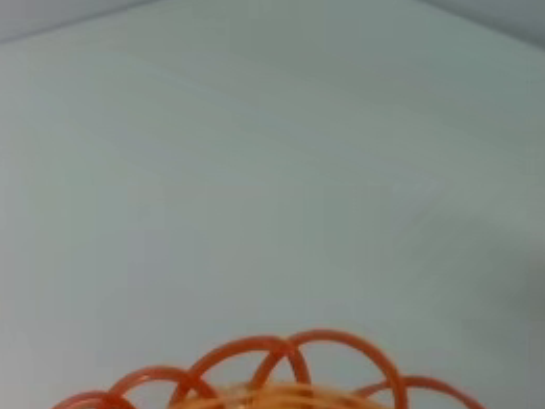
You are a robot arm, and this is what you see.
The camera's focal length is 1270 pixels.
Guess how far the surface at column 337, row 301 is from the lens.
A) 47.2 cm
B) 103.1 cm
A)
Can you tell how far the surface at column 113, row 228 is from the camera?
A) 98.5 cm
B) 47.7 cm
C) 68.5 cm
B)
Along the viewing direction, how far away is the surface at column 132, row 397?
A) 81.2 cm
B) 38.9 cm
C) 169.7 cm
B)
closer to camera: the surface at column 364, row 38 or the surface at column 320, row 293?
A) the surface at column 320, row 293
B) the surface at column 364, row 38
A)
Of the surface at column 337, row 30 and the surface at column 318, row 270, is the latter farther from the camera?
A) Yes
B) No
B)
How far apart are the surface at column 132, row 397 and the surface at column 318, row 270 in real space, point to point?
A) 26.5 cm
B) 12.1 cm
B)
